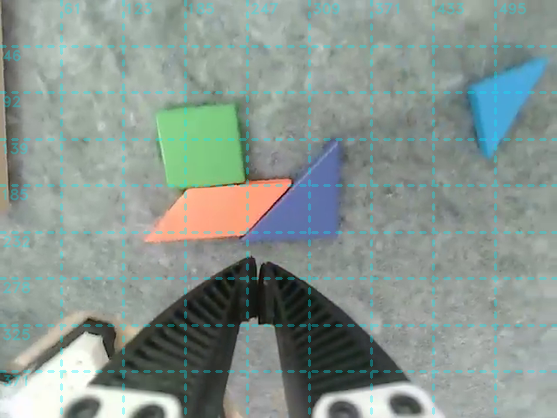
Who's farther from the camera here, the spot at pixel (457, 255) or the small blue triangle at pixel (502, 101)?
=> spot at pixel (457, 255)
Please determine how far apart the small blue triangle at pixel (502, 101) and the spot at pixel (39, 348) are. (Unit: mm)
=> 265
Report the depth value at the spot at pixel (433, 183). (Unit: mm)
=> 200
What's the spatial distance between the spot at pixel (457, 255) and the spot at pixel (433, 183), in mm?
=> 45
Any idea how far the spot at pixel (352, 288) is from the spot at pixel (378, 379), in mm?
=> 138
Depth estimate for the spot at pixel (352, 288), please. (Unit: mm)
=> 217
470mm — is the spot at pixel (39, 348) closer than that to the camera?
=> Yes.
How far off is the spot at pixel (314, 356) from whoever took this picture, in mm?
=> 88
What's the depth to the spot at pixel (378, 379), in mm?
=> 81
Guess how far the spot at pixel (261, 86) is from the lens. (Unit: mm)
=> 179
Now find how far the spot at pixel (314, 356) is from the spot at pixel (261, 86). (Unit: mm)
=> 127
